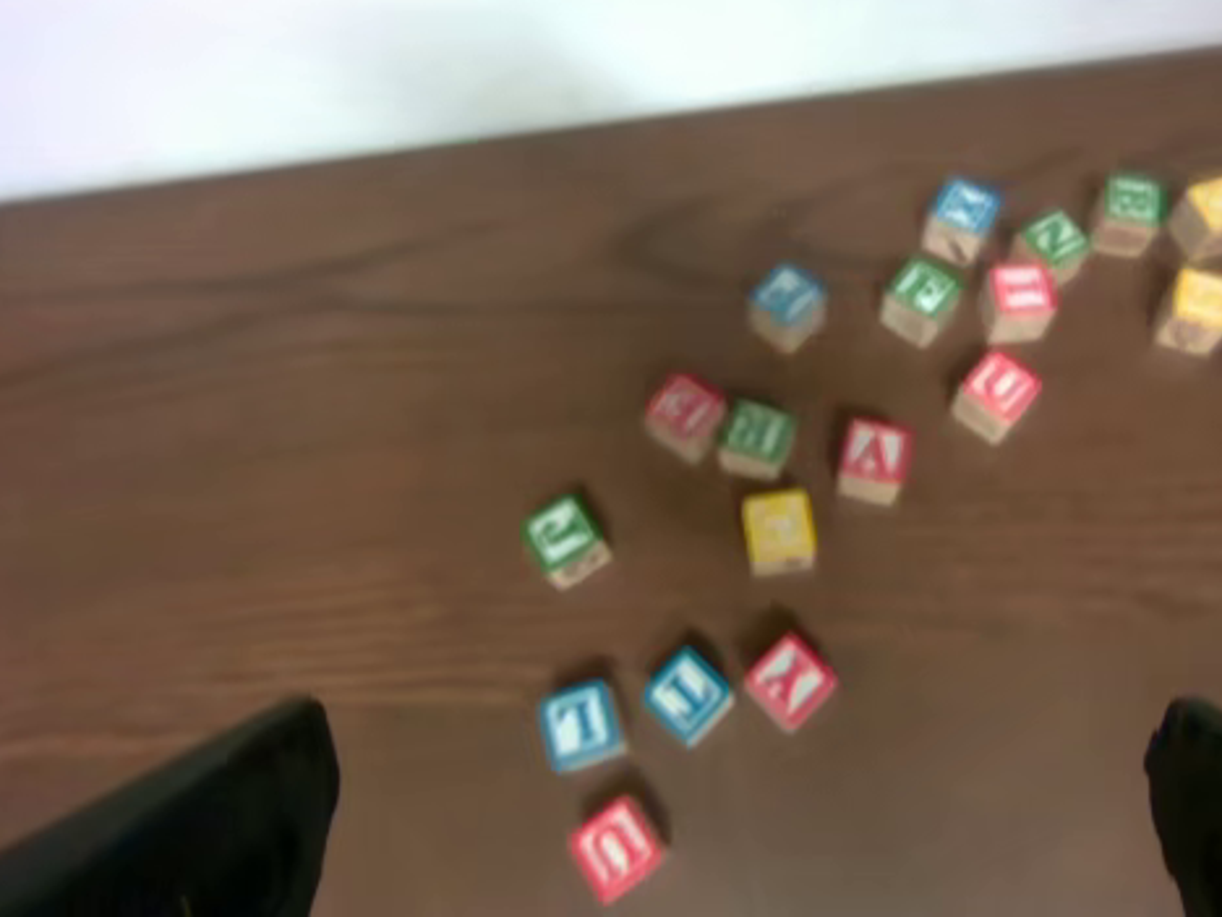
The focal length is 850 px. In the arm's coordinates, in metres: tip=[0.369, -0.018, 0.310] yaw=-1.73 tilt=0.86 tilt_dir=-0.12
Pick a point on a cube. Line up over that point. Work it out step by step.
Cube: at (789, 680)
Where the gripper would land: (756, 795)
Gap right in the picture ≈ 0.015 m
Gap up in the picture ≈ 0.047 m
Picture right, in the arm's axes = (cos(yaw), sin(yaw)) = (cos(-1.73), sin(-1.73)) = (-0.159, -0.987)
Picture up, in the arm's axes = (-sin(yaw), cos(yaw)) = (0.987, -0.159)
Move = gap right · picture right + gap up · picture up = 0.015 · (-0.159, -0.987) + 0.047 · (0.987, -0.159) = (0.044, -0.022) m
New position = tip + move = (0.369, -0.018) + (0.044, -0.022) = (0.413, -0.040) m
Distance to move = √(0.044² + (-0.022)²) = 0.049 m
Lined up to begin with (within 0.02 m)? 0.049 ≥ 0.02, so no
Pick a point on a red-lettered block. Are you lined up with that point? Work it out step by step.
Red-lettered block: at (614, 842)
Where the gripper would land: (756, 795)
Gap right in the picture ≈ -0.060 m
Gap up in the picture ≈ -0.020 m
Picture right, in the arm's axes = (cos(yaw), sin(yaw)) = (cos(-1.73), sin(-1.73)) = (-0.159, -0.987)
Picture up, in the arm's axes = (-sin(yaw), cos(yaw)) = (0.987, -0.159)
Move = gap right · picture right + gap up · picture up = -0.060 · (-0.159, -0.987) + (-0.020) · (0.987, -0.159) = (-0.010, 0.062) m
New position = tip + move = (0.369, -0.018) + (-0.010, 0.062) = (0.359, 0.044) m
Distance to move = √((-0.010)² + 0.062²) = 0.063 m
Lined up (within 0.02 m)? 0.063 ≥ 0.02, so no
